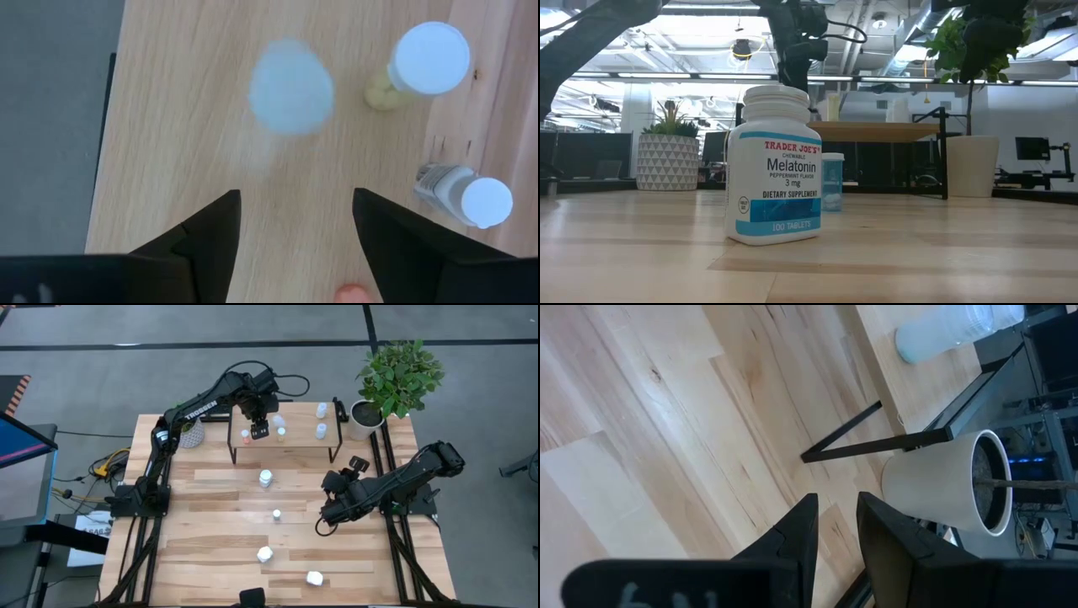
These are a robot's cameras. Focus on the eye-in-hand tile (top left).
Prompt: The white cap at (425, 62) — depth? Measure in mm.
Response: 97 millimeters

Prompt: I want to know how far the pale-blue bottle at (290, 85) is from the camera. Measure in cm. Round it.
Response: 16 centimeters

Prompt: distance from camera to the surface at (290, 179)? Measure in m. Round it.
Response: 0.16 meters

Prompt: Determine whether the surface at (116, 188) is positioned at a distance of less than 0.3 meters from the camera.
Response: Yep

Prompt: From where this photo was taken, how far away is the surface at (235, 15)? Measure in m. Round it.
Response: 0.16 meters

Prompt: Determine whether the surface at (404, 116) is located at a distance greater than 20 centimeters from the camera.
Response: Nope

